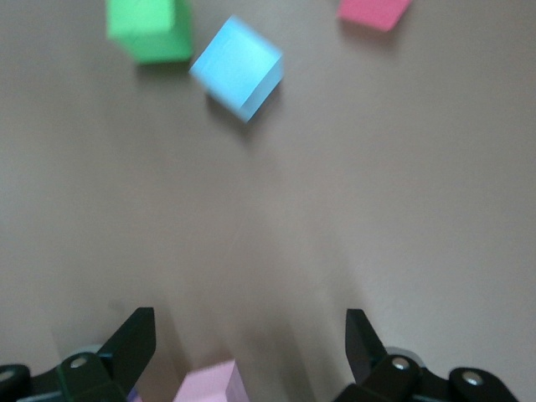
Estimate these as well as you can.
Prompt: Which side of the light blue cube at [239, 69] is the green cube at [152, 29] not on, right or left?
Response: right

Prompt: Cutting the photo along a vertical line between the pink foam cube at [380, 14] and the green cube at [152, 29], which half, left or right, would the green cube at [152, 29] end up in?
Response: left

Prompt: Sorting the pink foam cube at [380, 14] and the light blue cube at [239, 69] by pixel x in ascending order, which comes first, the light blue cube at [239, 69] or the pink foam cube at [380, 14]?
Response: the light blue cube

